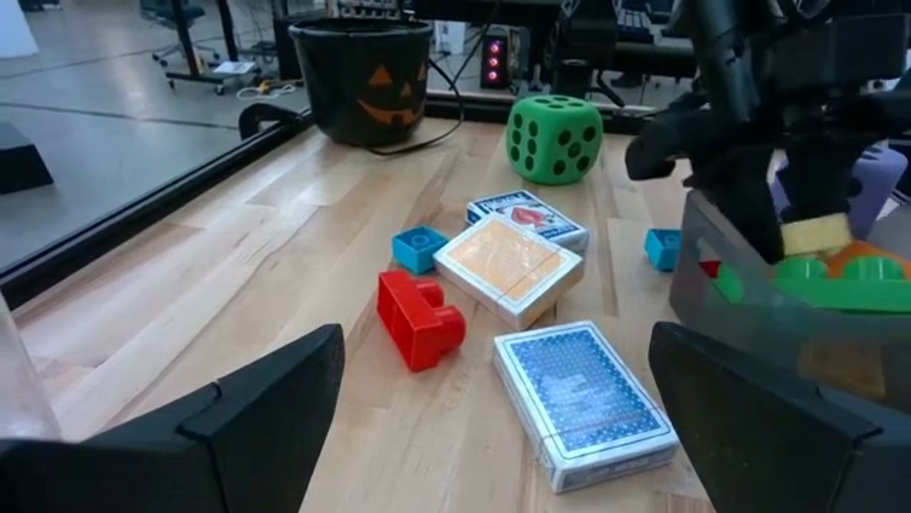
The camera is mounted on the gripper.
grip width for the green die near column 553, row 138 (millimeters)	109
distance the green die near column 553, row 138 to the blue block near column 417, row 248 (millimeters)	219
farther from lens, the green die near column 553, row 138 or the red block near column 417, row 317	green die
